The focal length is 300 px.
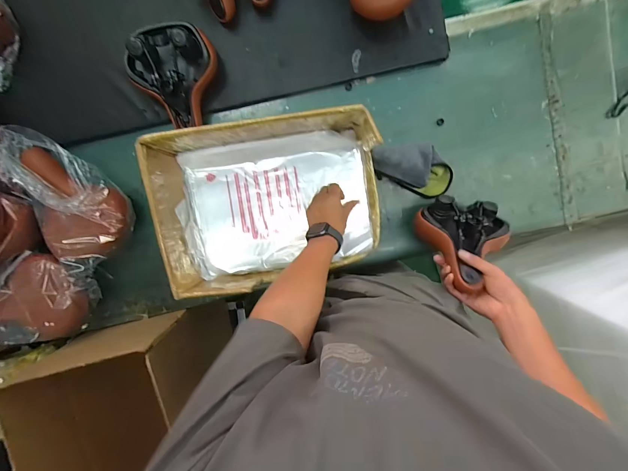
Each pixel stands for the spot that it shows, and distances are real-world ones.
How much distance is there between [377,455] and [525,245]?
104.0 cm

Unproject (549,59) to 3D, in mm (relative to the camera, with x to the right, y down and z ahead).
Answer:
(558, -418, 708)

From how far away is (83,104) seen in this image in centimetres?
71.0

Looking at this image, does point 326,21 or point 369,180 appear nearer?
point 369,180

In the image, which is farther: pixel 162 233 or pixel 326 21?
pixel 326 21

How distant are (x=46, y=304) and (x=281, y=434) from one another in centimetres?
68.7

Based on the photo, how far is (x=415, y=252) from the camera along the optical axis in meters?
0.770

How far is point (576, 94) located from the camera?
714mm

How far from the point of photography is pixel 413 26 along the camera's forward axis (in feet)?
2.234

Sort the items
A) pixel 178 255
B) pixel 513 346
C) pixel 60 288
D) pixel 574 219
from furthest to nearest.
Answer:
pixel 574 219 > pixel 60 288 > pixel 178 255 > pixel 513 346

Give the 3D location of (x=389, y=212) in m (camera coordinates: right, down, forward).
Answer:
(0.188, -0.058, 0.747)

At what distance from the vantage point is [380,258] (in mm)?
752

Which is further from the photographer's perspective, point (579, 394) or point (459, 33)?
point (459, 33)

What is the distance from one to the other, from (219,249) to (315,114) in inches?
14.76

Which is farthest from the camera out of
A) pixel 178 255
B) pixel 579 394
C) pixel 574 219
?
pixel 574 219

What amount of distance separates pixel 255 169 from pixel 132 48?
0.330 m

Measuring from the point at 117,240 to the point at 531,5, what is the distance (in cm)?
108.2

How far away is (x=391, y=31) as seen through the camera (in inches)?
27.04

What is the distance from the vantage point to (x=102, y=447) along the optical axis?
0.701 meters

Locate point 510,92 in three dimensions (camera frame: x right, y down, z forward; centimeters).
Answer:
(47.1, -34.1, 71.3)

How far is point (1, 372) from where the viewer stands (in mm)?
681

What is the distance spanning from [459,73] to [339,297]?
1.958ft

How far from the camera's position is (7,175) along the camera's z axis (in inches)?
25.38
